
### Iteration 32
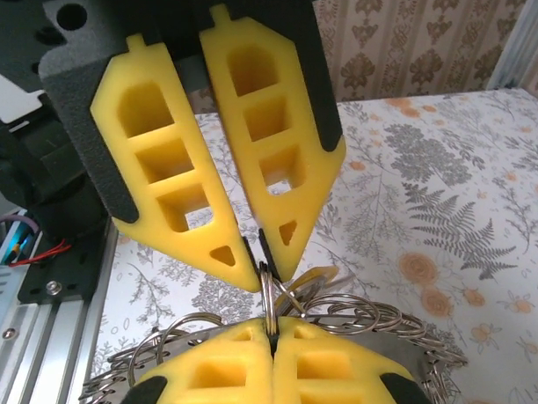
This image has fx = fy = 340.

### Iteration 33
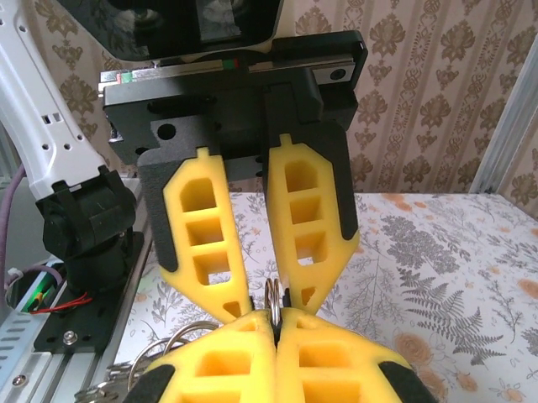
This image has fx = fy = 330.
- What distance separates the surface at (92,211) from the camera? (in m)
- 0.332 m
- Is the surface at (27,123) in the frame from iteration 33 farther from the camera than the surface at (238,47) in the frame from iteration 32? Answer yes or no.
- yes
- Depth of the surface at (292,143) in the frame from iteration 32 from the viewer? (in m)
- 0.082 m
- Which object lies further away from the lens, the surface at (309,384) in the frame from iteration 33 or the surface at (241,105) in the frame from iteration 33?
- the surface at (241,105) in the frame from iteration 33
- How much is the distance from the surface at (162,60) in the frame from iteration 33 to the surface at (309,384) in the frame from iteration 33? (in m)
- 0.104 m
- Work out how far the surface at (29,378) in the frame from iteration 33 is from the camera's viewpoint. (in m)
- 0.311 m
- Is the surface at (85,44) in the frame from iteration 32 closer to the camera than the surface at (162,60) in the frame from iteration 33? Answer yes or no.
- yes
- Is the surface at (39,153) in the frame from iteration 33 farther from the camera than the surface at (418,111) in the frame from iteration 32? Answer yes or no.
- no
